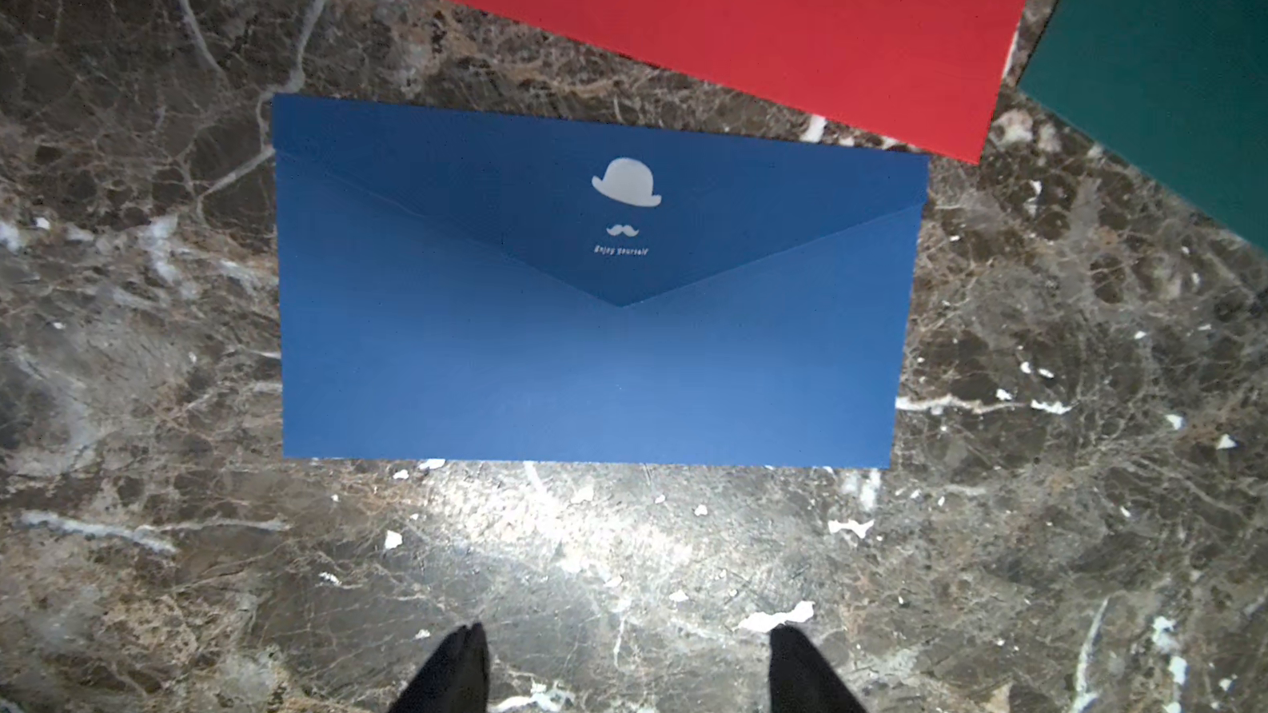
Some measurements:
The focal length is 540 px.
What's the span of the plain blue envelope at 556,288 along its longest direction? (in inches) 8.6 in.
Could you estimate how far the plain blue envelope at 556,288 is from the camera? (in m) 0.185 m.
